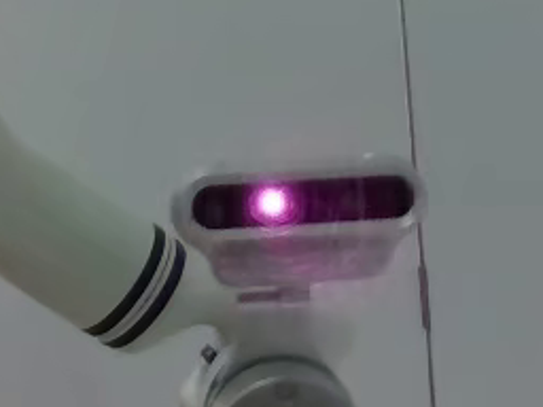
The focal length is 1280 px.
depth of the point at (499,210)
I need it in inches. Just the number.
Answer: 32.2
I want to know how far the point at (60,15) is from the camera. I need it in inches. Just the number.
Answer: 31.4
Give me the range from the camera to the point at (374,121). I need it in inches. Just the number.
Answer: 31.7
I'm wondering how far the point at (499,210) is from the point at (374,121). I need it in inches. Just the number.
Answer: 3.9
How far away does the point at (121,147) sit from the point where this was shot in inches? Just the number.
Answer: 31.7
Camera-to-point at (476,352) range in inches? Just the number.
Answer: 32.5
